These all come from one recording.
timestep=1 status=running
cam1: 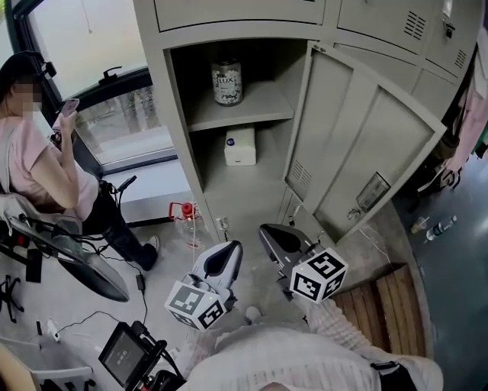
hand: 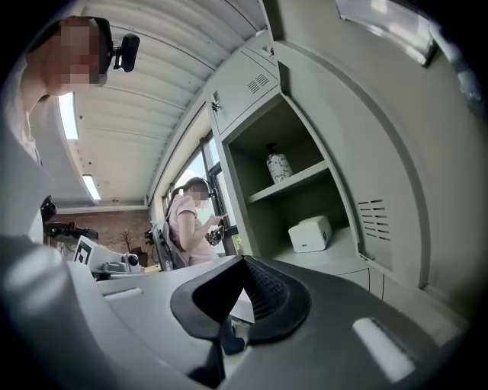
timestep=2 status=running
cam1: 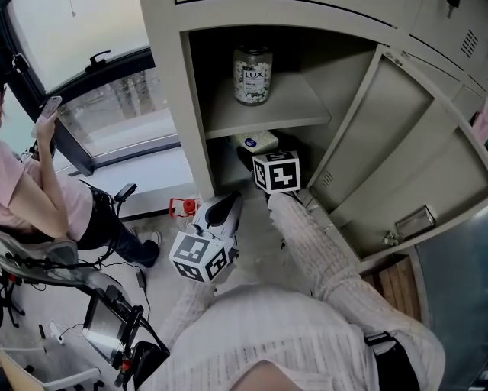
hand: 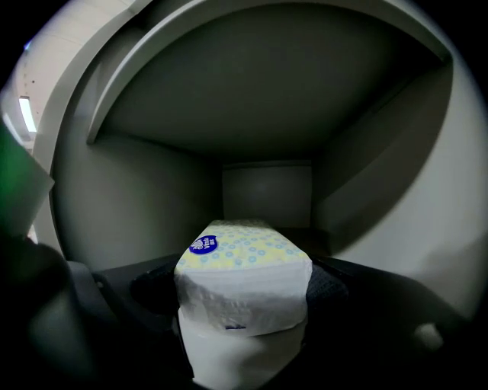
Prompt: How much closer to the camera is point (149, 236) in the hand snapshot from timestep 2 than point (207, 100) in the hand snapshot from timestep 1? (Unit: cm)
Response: 29.4

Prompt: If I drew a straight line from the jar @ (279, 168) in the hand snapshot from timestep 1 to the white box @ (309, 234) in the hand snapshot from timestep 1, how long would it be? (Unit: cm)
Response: 21.6

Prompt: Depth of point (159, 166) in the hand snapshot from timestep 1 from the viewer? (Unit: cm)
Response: 223.2

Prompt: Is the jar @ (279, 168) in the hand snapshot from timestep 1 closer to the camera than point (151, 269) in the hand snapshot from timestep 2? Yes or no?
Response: no

